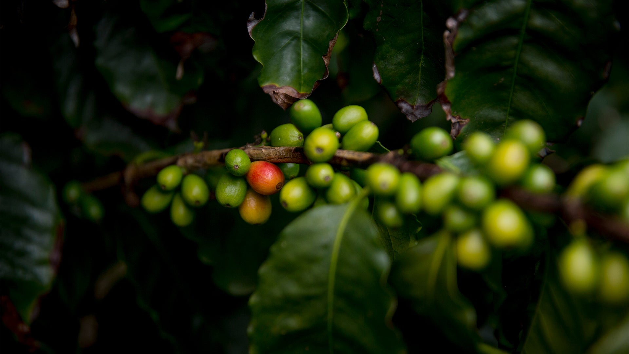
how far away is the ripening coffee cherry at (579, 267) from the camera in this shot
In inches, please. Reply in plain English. The range from the camera to the ripening coffee cherry at (579, 267) is 4.6 inches.
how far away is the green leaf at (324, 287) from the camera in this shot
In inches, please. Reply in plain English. The range from the camera to the green leaf at (324, 287) is 6.0 inches.
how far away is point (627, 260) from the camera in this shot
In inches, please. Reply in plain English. The range from the camera to point (627, 260) is 4.8 inches.
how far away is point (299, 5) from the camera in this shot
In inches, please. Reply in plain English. The range from the camera to point (299, 5) is 8.1 inches.
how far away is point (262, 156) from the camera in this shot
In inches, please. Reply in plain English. The range from the camera to point (262, 156) is 7.1 inches.
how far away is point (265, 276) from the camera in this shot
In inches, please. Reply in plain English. The range from the camera to point (265, 276) is 6.1 inches.
